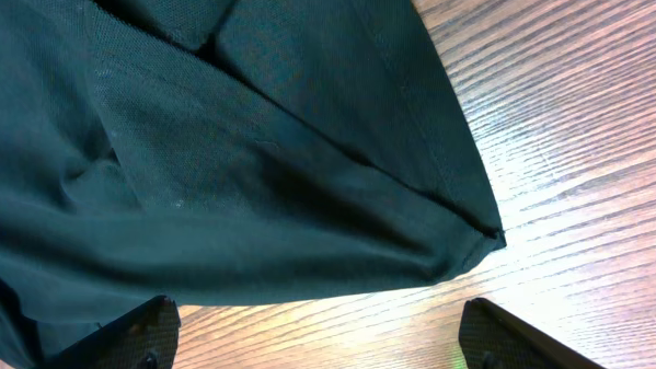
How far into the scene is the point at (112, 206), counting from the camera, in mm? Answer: The camera is 210 mm from the point at (112, 206).
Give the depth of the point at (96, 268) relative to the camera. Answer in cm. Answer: Estimated at 25.2 cm.
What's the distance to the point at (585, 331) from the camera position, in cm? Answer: About 23.0 cm from the camera.
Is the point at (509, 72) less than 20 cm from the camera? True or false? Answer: true
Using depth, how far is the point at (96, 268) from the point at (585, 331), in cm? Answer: Best guess: 33.5 cm.
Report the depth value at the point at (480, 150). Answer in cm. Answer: Looks like 17.1 cm.
